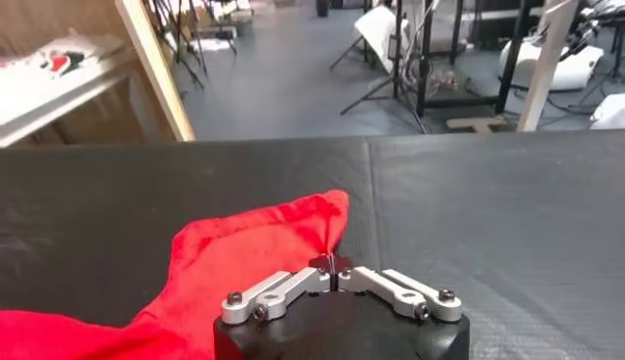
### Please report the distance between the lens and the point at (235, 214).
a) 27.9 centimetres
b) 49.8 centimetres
a

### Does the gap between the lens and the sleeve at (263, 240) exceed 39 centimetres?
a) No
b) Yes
a

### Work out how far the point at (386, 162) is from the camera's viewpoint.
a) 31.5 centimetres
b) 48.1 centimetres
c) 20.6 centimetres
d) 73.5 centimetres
a

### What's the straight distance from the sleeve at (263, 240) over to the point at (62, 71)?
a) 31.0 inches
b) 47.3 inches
a

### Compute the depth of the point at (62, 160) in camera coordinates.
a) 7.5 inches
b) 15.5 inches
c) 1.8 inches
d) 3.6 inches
b

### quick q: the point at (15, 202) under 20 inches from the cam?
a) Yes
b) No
a

